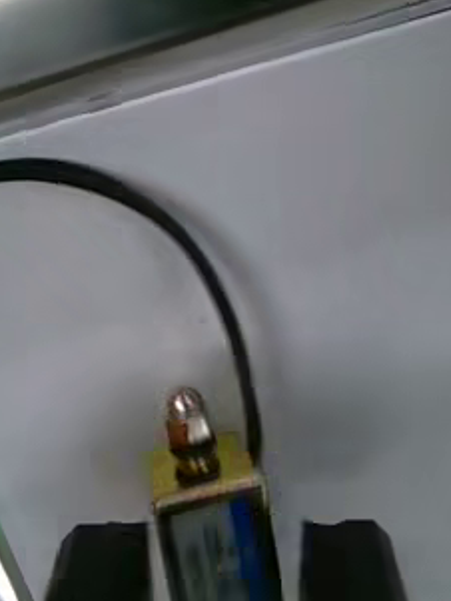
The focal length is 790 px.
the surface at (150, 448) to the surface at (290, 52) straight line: 59 mm
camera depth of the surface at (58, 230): 103 mm
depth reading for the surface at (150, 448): 117 mm
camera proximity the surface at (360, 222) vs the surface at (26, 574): the surface at (360, 222)
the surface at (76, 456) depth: 118 mm
